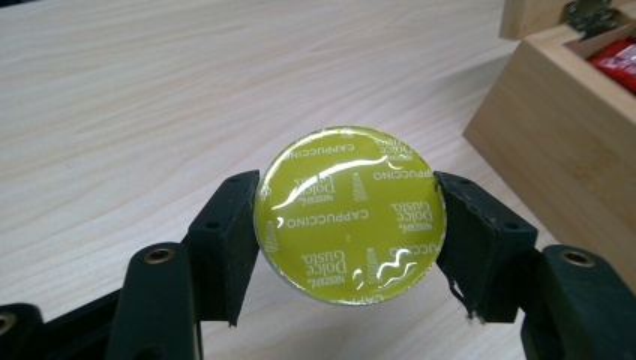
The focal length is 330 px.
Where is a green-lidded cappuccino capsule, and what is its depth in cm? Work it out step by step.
Position in the image: (350, 213)
Opposite edges: (255, 215), (444, 215)
Apparent size = 444 - 255 = 189 px
Physical size ≈ 5.0 cm
Depth = focal length · physical size / apparent size = 330 · 5.0 / 189 = 8.7 cm
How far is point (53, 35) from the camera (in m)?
0.270
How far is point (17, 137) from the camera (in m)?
0.212
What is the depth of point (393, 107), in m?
0.235
